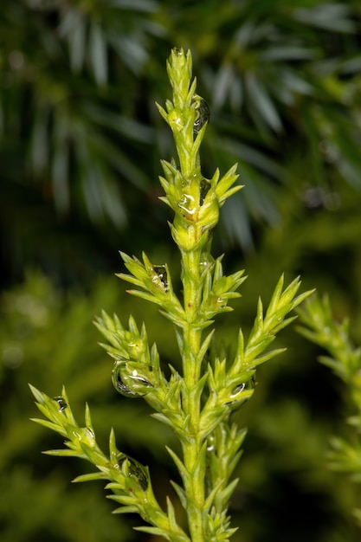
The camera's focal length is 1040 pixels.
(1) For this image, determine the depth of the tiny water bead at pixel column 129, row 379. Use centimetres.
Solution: 9.0cm
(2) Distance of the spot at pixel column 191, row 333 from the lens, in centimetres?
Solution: 8.8cm
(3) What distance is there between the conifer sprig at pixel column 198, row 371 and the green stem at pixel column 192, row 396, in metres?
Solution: 0.002m
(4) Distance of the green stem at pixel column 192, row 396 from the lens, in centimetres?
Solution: 8.8cm
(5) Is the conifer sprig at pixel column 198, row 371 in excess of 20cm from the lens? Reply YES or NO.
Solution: NO
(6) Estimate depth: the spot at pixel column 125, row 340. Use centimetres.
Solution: 8.8cm
